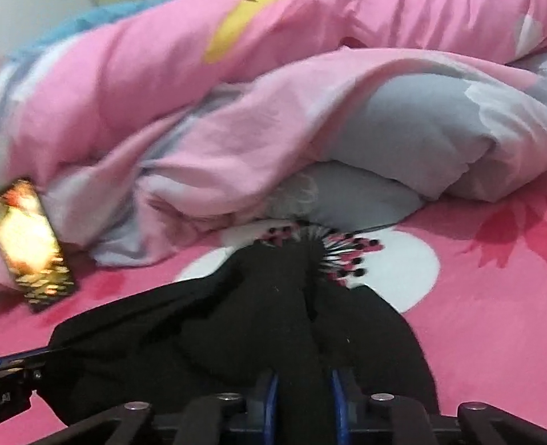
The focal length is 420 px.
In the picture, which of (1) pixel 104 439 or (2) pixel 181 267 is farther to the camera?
(2) pixel 181 267

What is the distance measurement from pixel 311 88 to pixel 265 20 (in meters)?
0.117

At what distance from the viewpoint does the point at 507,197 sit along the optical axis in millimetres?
335

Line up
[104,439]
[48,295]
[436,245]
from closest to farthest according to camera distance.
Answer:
[104,439]
[436,245]
[48,295]

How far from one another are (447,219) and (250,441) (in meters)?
0.306

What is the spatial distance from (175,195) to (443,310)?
0.272m

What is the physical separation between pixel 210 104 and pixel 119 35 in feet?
0.440

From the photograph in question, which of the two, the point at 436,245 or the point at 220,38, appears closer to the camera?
the point at 436,245

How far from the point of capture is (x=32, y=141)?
417 millimetres

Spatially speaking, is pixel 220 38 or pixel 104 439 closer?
pixel 104 439

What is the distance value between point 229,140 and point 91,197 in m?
0.173

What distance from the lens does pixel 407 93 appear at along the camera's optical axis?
0.291 m

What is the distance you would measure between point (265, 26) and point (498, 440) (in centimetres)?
40.9

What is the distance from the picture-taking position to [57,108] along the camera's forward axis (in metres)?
0.406

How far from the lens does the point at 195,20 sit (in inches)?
15.92

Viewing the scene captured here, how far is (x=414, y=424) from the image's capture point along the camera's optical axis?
0.243ft

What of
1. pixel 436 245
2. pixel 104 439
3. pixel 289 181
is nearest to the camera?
pixel 104 439

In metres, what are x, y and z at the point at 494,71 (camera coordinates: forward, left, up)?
(0.315, -0.184, 0.135)

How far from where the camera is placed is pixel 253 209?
1.357 ft

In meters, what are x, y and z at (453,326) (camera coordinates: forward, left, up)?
(0.238, -0.109, -0.062)

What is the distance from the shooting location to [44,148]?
419mm

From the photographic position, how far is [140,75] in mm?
405

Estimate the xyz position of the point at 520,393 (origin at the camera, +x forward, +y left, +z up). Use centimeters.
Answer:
(17.8, -12.5, -8.4)
